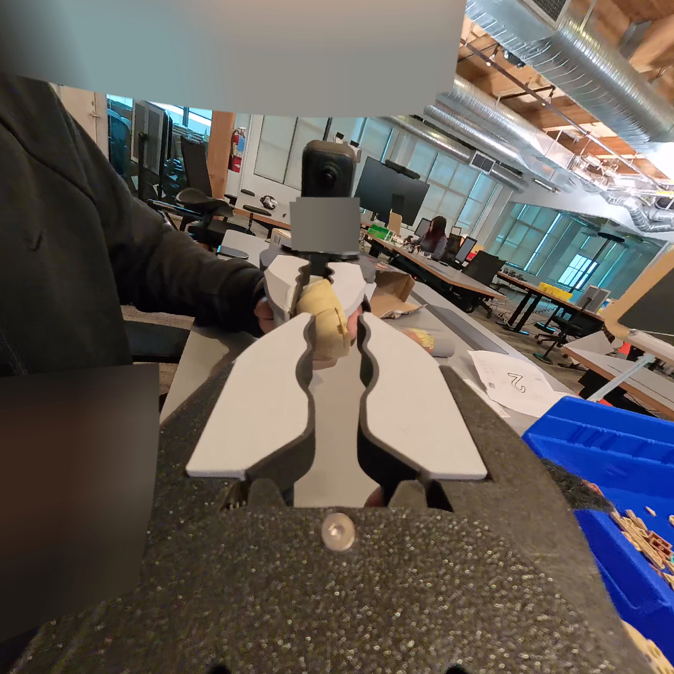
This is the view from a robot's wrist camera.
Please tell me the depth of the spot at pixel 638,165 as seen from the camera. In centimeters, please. 465.9
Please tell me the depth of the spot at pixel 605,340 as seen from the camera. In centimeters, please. 353.7
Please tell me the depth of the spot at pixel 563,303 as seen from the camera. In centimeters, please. 390.5
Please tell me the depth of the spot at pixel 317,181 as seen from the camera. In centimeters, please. 23.8
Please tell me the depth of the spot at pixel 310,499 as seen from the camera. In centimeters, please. 21.6
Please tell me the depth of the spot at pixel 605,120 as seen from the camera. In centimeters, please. 309.7
